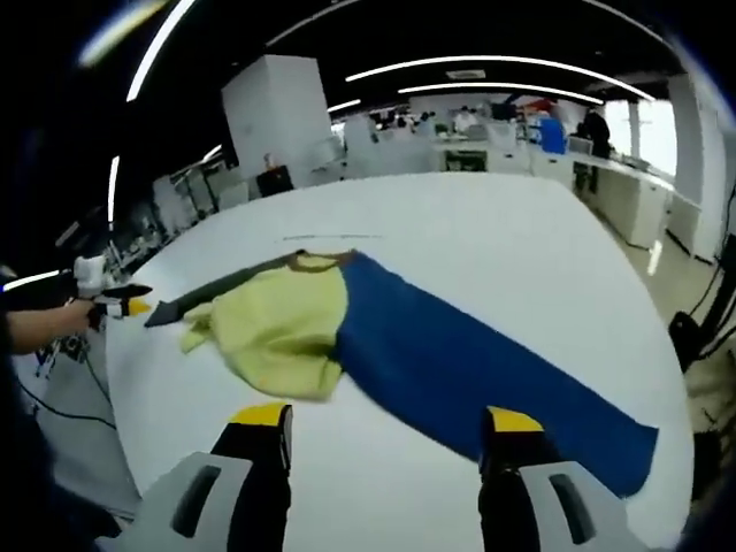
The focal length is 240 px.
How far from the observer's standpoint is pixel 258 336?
23.7 cm

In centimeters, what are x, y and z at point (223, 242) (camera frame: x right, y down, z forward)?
(-54.5, -18.6, 71.2)

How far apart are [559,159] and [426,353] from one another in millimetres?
2317

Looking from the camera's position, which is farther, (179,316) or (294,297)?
(179,316)

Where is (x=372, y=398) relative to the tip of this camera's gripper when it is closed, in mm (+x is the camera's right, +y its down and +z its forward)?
(-18, 30, 63)

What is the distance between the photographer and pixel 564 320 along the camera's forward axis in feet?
0.662

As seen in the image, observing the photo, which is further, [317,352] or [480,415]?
[317,352]

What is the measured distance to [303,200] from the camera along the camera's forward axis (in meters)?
0.862

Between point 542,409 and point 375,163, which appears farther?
point 375,163

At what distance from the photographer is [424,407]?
173mm

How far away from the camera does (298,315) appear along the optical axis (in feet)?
0.889

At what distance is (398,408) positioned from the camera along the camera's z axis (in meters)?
0.176

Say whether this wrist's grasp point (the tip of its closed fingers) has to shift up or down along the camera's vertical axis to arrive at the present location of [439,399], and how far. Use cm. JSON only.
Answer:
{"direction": "down", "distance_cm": 2.6}

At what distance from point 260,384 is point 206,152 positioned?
547.3 cm

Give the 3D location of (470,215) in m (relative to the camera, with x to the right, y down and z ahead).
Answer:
(0.175, -0.154, 0.433)

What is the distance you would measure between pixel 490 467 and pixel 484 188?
2.208ft

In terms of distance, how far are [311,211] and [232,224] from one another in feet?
1.520

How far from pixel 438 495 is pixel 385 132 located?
2697mm

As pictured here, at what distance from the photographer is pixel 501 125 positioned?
1542 millimetres

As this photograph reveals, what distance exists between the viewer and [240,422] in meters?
0.078

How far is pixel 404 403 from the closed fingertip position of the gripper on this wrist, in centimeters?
5.9

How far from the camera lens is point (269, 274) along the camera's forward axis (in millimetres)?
392

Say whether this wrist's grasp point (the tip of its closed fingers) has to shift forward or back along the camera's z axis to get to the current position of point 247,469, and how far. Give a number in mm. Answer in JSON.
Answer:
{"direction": "back", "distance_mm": 75}

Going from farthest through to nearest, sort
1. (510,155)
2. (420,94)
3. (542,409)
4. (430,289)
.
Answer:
(420,94) → (510,155) → (430,289) → (542,409)

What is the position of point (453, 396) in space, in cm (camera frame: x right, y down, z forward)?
(5.7, 7.9, 17.4)

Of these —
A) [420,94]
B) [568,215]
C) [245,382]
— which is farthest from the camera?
[420,94]

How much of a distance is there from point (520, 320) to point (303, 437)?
230 millimetres
